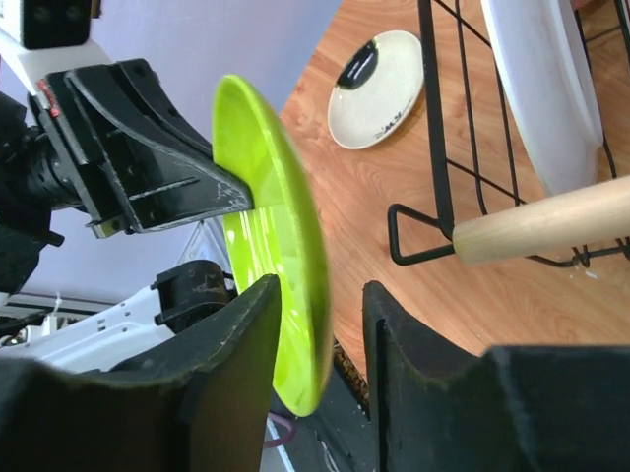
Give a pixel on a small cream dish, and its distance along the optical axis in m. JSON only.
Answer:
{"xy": [377, 89], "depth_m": 0.518}

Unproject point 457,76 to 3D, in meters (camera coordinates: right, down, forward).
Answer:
(0.150, -0.168, 0.435)

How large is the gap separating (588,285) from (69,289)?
789mm

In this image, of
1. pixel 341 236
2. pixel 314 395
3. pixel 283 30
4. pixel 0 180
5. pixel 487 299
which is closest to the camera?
pixel 314 395

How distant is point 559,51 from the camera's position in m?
0.205

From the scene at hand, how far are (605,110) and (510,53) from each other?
0.618 ft

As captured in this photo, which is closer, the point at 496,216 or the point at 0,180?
the point at 496,216

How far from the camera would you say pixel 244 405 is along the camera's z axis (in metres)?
0.101

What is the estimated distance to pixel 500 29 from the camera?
18.5cm

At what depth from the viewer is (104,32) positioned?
0.581 m

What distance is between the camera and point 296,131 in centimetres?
63.9

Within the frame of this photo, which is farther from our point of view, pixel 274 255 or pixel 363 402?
pixel 363 402

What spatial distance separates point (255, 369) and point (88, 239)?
0.720 m

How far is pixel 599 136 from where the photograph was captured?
0.229 metres

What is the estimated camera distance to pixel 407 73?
48.1 centimetres

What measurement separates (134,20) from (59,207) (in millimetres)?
385

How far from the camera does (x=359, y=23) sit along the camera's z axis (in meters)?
0.588

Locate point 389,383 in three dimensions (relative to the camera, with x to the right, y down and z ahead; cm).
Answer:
(1.3, 2.6, 7.5)
